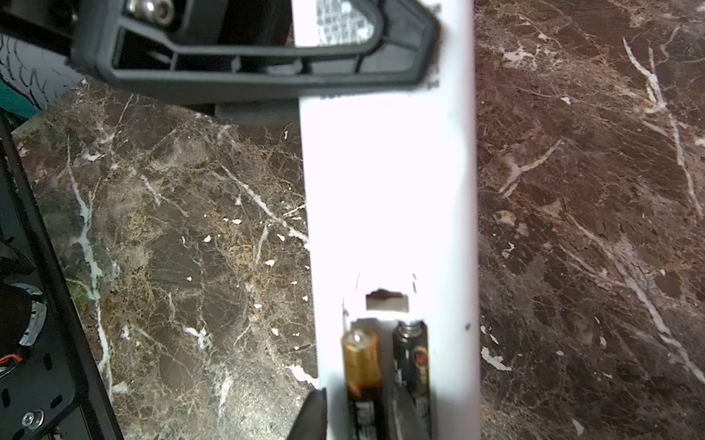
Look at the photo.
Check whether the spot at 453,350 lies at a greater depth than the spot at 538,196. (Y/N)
N

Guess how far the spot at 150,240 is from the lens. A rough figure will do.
Approx. 332 mm

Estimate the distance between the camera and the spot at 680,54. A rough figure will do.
Approx. 295 mm

